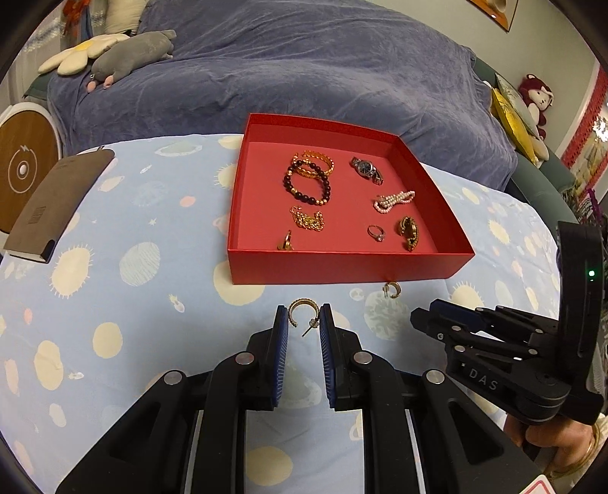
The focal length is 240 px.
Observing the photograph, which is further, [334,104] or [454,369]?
[334,104]

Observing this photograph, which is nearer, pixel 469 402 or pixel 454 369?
pixel 469 402

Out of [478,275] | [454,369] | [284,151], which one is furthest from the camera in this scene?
[284,151]

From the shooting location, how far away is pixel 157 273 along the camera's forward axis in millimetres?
184

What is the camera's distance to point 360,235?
0.253 meters

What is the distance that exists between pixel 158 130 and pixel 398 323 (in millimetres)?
877

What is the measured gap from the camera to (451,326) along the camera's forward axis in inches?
5.48

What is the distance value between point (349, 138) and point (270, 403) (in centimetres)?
36.5

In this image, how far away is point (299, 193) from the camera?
0.874ft

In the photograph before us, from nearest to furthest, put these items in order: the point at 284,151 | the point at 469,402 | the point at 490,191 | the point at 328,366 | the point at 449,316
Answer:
the point at 469,402 < the point at 328,366 < the point at 449,316 < the point at 284,151 < the point at 490,191

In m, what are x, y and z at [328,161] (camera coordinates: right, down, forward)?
(0.034, -0.122, 0.322)

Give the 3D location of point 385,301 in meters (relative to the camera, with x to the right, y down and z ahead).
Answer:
(0.077, 0.051, 0.209)

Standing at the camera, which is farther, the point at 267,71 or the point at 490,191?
the point at 267,71

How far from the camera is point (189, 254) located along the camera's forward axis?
202 millimetres

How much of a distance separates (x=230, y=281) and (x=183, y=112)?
2.361 feet

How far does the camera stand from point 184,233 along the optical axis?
0.705 ft

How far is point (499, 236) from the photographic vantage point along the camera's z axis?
326 mm

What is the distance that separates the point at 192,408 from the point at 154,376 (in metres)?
0.112

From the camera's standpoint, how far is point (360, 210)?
0.278 meters

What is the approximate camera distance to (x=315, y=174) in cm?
29.3

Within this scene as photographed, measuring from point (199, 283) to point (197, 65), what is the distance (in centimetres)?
88.0

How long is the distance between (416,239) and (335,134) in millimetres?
202

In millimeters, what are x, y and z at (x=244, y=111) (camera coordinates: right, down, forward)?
(-192, -438, 657)
